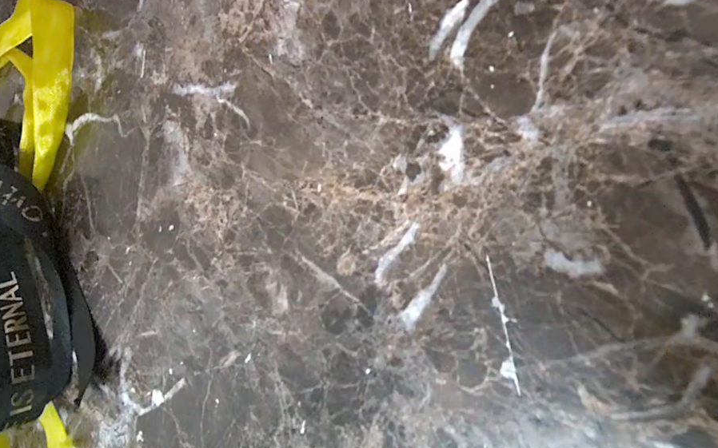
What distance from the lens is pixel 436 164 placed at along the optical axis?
6.21 inches

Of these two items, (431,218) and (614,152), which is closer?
(614,152)

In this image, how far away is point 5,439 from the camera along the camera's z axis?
0.38 metres

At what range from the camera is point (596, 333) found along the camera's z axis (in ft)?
0.40

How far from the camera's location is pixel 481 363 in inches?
5.73

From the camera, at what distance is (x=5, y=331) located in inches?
13.63

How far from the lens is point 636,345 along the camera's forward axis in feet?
0.38

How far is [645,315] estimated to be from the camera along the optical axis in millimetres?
114

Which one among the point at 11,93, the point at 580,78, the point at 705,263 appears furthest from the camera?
the point at 11,93

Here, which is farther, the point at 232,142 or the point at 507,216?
the point at 232,142

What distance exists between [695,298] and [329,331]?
11.8 centimetres

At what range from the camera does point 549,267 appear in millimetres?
131

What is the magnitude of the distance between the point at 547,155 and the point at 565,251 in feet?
0.08

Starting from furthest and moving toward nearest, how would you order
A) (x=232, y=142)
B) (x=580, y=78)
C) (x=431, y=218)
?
(x=232, y=142) → (x=431, y=218) → (x=580, y=78)

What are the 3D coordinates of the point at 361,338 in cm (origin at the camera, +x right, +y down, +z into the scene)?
(0.3, 3.4, 17.9)

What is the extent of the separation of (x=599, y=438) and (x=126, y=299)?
235mm

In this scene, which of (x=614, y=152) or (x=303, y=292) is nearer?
(x=614, y=152)

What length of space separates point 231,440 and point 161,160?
0.396ft

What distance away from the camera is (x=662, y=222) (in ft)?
0.36

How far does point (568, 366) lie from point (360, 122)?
0.10 m

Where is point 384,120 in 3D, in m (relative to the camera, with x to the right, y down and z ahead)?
(0.009, -0.031, 0.173)

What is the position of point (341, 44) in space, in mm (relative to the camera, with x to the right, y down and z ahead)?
(-4, -58, 187)

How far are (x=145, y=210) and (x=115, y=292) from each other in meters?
0.05
